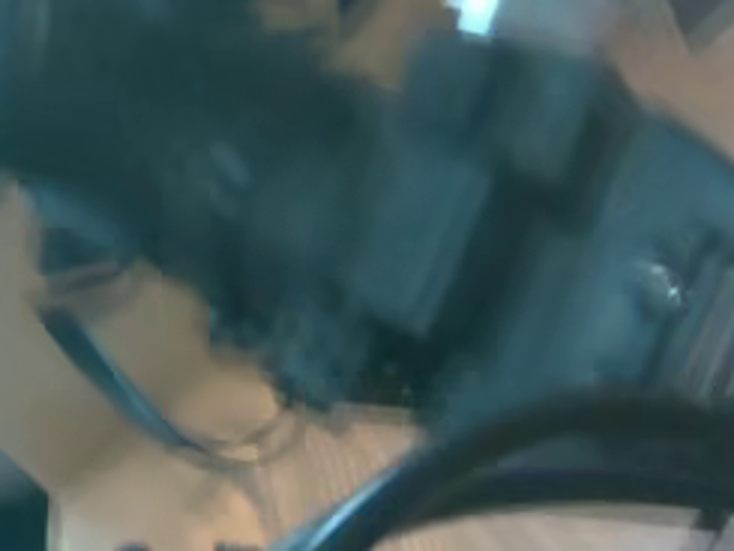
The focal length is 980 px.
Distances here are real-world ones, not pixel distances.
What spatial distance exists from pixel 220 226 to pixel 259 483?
0.491 metres

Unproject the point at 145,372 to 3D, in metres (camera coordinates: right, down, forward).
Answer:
(-0.188, 0.082, 0.805)

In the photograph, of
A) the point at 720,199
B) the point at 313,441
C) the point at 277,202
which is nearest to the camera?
the point at 720,199

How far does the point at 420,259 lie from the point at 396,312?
0.40 inches

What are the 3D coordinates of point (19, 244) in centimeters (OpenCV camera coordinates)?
(-28.0, -2.5, 75.0)

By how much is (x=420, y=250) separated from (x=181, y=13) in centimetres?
6.9

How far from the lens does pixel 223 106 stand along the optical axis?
184 mm

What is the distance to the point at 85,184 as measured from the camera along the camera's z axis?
0.631 feet

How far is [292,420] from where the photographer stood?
0.681 m

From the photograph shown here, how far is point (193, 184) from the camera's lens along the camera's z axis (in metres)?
0.186

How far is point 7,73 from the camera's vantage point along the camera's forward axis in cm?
18.5

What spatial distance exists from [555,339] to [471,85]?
0.044 metres

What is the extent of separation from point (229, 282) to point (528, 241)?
5.8cm

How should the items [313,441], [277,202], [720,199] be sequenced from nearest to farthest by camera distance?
1. [720,199]
2. [277,202]
3. [313,441]

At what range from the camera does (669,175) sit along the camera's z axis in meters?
0.157

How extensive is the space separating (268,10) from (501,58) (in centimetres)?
6.4

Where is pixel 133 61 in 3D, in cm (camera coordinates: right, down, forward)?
(-4.6, -4.2, 18.5)

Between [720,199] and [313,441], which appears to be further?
[313,441]

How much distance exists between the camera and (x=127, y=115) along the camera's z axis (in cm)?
18.7

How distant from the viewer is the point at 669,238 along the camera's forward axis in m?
0.160

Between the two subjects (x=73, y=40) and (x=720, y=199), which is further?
(x=73, y=40)

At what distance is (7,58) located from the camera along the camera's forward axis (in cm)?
18.5
